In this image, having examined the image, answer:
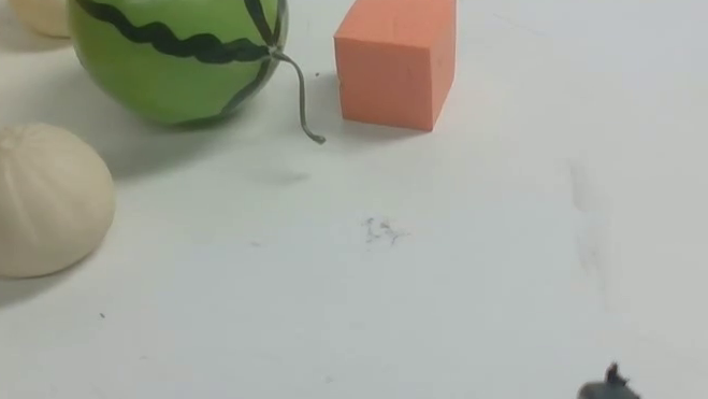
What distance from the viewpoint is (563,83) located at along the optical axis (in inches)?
14.12

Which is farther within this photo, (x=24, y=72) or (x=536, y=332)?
(x=24, y=72)

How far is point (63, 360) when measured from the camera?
0.932 ft

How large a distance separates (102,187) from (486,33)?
0.17 meters

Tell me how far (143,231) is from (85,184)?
0.092ft

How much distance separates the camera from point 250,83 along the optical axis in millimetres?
339

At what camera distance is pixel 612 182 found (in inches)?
12.56

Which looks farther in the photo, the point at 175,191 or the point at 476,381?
the point at 175,191

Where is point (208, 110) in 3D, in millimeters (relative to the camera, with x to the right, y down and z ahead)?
(-51, -31, 339)

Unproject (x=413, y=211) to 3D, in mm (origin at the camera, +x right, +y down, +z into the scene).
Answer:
(19, 4, 317)

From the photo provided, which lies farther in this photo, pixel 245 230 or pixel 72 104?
pixel 72 104

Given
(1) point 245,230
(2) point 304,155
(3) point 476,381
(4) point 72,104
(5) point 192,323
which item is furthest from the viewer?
(4) point 72,104

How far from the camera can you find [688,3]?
388 mm

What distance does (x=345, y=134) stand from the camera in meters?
0.35

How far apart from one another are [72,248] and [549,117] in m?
0.17

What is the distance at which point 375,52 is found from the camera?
330 mm

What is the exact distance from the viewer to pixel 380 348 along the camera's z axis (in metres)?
0.28

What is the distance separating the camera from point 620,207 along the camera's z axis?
12.22 inches

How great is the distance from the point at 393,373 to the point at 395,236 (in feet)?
0.18

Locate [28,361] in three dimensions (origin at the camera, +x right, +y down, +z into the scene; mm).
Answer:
(-96, 48, 285)

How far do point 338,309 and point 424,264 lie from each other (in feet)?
0.10

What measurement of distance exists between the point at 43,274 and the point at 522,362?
15.3 centimetres

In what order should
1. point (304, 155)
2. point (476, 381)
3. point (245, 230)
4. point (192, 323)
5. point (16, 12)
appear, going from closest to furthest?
point (476, 381), point (192, 323), point (245, 230), point (304, 155), point (16, 12)
